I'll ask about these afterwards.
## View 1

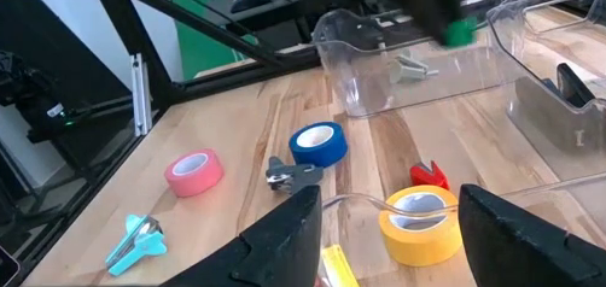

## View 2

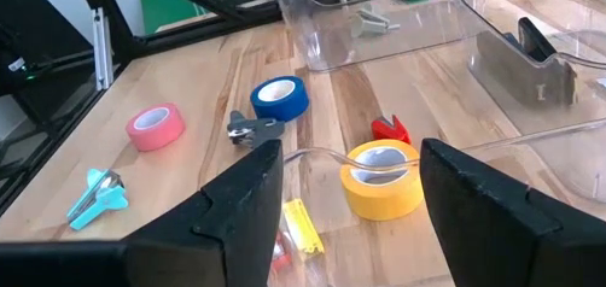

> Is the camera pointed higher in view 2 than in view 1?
no
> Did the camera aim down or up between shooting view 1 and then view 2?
down
